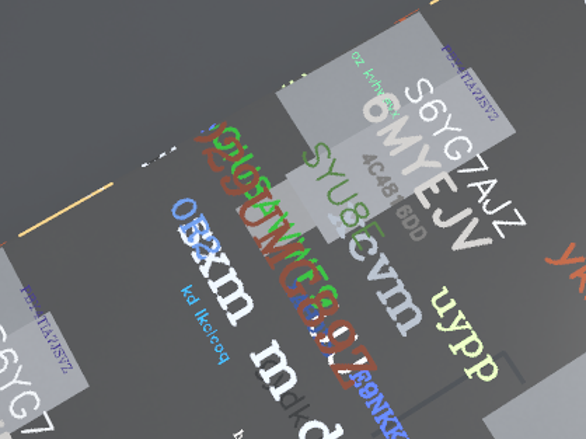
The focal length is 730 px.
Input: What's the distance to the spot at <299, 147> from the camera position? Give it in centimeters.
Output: Close to 13.8 centimeters.
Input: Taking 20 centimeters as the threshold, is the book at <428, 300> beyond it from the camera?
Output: no
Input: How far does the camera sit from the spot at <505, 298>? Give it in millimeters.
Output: Around 128 millimeters.
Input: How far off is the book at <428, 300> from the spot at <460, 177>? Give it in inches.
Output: They're about 1.0 inches apart.
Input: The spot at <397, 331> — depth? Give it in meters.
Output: Roughly 0.128 meters from the viewpoint.
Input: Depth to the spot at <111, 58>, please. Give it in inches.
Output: I'd say 6.3 inches.
